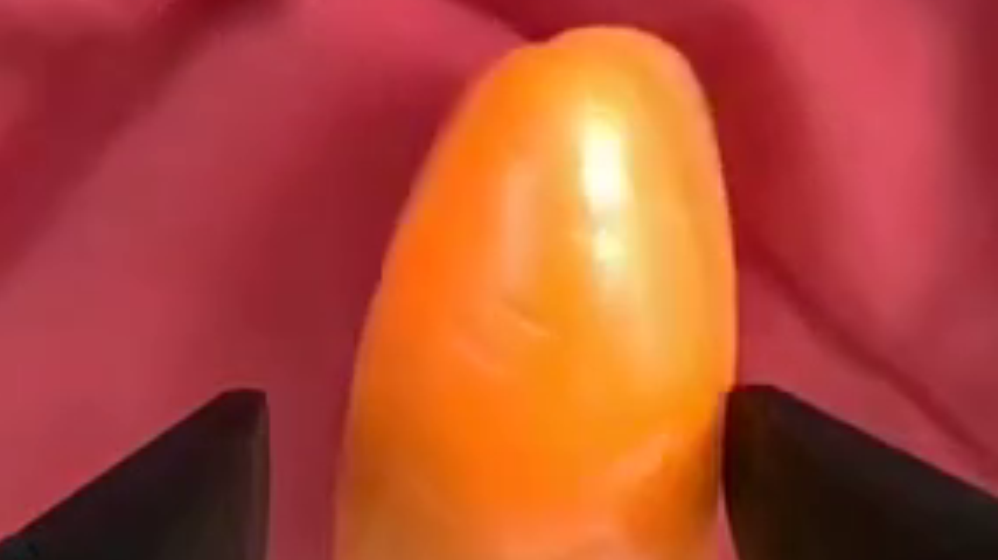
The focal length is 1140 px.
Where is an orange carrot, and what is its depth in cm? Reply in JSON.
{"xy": [541, 397], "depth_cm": 9.7}
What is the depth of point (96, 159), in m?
0.121
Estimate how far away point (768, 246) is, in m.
0.115
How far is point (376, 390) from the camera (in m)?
0.106
